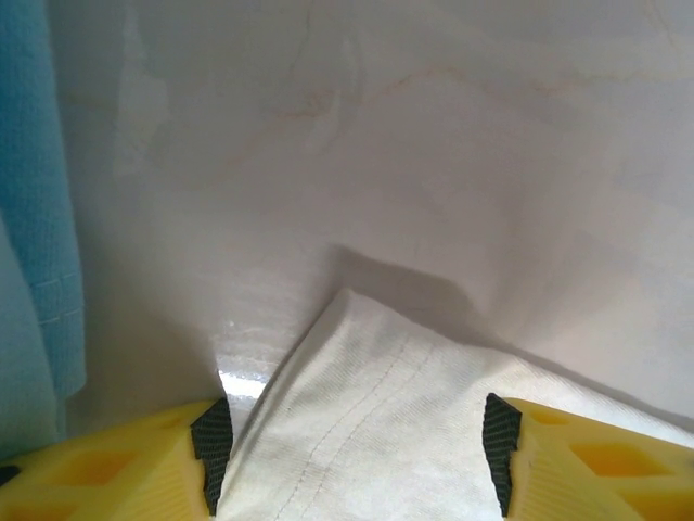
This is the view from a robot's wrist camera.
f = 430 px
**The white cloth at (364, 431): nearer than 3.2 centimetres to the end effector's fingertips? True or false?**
True.

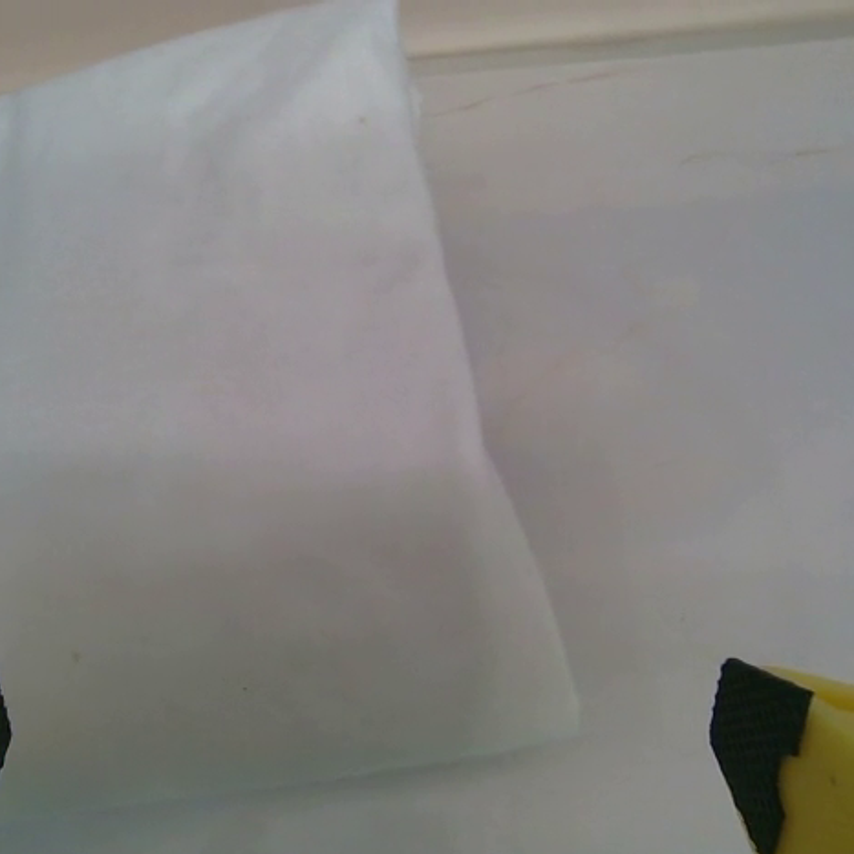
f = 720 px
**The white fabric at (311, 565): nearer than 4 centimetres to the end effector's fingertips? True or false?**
False.

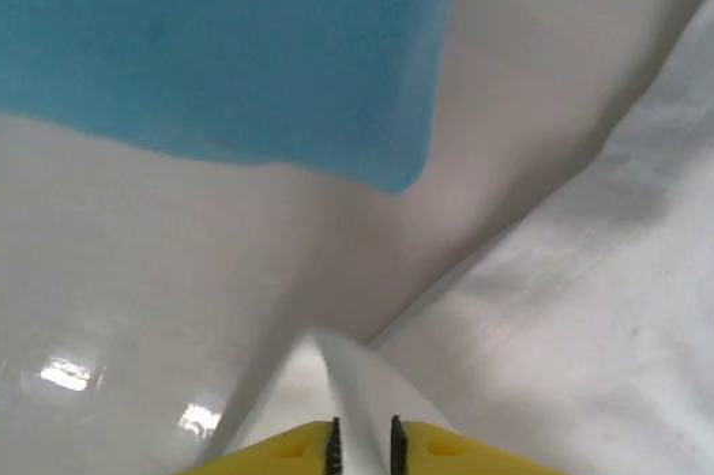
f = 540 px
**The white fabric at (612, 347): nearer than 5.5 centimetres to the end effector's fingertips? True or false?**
False.

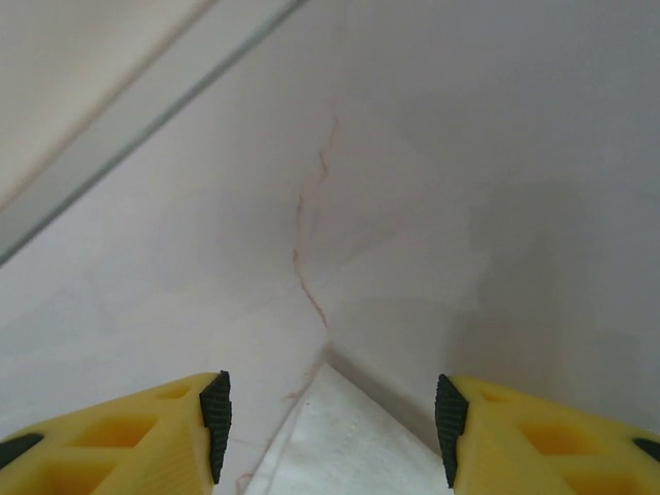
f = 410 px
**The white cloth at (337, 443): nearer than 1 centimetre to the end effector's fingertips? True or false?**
False.

